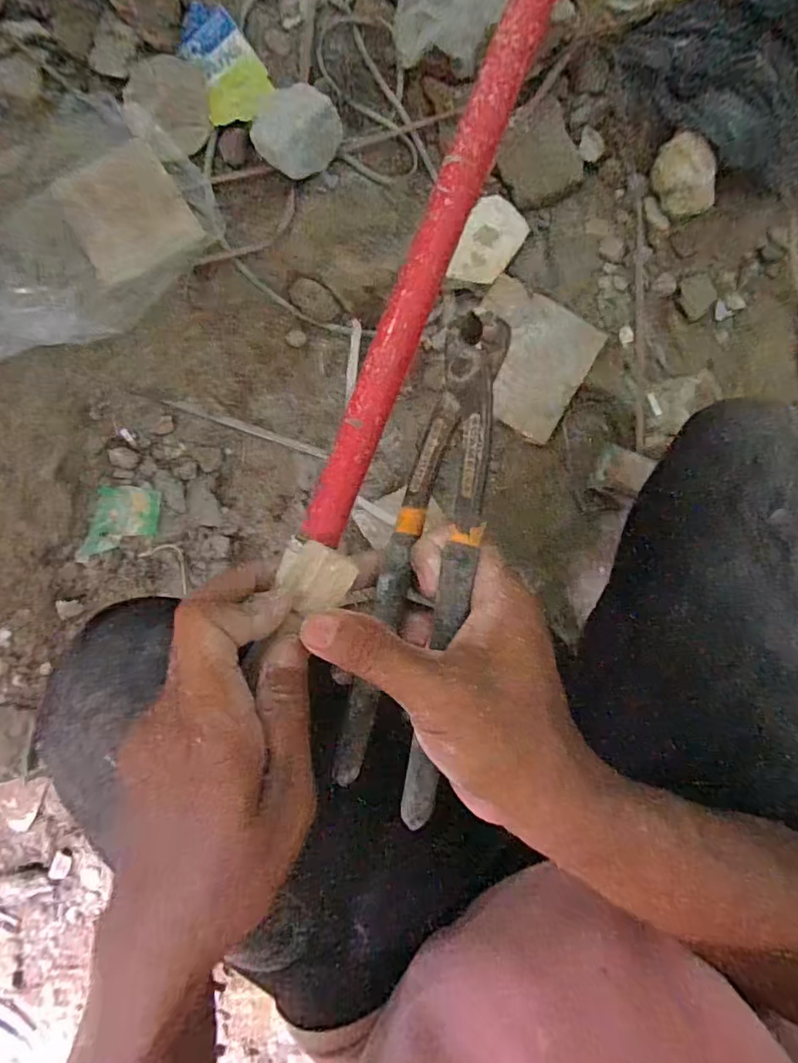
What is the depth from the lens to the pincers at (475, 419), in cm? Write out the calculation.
Edge pixels: (488, 313), (400, 814)
Real size parallel to the image plane ≈ 22.7 cm
Size in pixels = √((488 - 400)² + (814 - 313)²) = 509 px
Focal length ≈ 550 px
Depth = focal length · real size / size in pixels = 550 · 22.7 / 509 = 24.5 cm
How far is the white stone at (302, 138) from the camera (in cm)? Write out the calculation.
Edge pixels: (323, 93), (273, 168)
Real size parallel to the image plane ≈ 9.0 cm
Size in pixels = √((323 - 273)² + (168 - 93)²) = 90 px
Depth = focal length · real size / size in pixels = 550 · 9.0 / 90 = 55.0 cm
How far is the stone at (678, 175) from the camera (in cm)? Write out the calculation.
Edge pixels: (682, 131), (682, 219)
Real size parallel to the image plane ≈ 9.1 cm
Size in pixels = 219 - 131 = 88 px
Depth = focal length · real size / size in pixels = 550 · 9.1 / 88 = 56.9 cm
